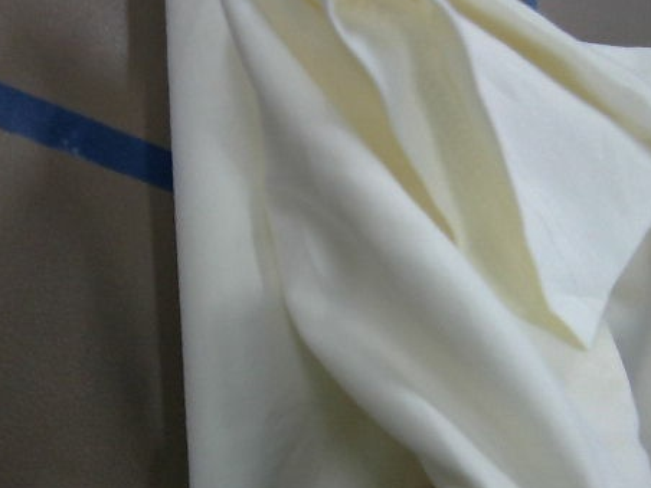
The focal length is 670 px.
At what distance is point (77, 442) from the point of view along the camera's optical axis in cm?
14.4

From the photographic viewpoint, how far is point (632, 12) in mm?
351

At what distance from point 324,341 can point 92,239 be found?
0.062 meters

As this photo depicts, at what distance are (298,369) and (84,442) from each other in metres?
0.056

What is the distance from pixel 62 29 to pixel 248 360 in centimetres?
9.1

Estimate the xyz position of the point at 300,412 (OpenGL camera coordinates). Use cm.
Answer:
(-0.7, -4.4, -17.3)

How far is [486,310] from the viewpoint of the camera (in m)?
0.170

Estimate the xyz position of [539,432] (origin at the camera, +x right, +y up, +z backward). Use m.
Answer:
(0.053, -0.047, -0.169)

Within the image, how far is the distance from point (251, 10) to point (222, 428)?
4.20 inches

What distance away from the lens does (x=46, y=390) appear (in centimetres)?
14.1

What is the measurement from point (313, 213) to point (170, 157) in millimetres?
39

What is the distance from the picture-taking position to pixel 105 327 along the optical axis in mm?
151

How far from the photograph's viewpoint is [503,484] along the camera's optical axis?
166 millimetres

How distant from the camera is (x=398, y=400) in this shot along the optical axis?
0.548 feet

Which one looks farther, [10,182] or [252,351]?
[252,351]

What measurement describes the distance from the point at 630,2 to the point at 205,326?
300 mm

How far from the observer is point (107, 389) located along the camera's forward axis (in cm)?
15.0

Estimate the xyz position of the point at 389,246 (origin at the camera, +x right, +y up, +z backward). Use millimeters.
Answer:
(16, -1, -168)

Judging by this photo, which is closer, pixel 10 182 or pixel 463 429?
pixel 10 182

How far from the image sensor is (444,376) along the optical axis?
169 mm

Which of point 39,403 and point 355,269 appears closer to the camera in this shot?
point 39,403
